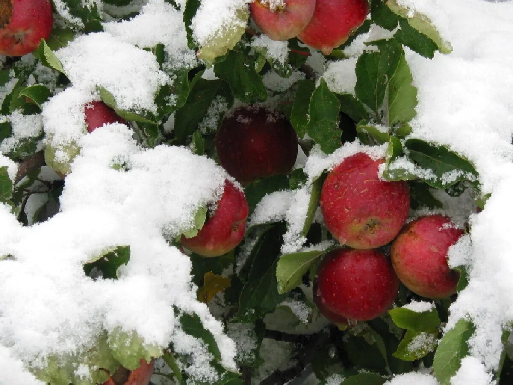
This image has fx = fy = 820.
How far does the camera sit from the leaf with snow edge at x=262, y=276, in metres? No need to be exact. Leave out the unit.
0.71
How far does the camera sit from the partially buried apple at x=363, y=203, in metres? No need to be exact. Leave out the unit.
0.63
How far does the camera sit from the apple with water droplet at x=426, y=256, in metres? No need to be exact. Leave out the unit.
0.63
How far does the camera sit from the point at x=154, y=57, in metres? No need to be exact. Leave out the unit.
0.68
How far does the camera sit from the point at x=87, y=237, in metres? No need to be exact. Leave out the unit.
0.56
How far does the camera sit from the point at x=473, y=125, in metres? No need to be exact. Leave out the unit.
0.63
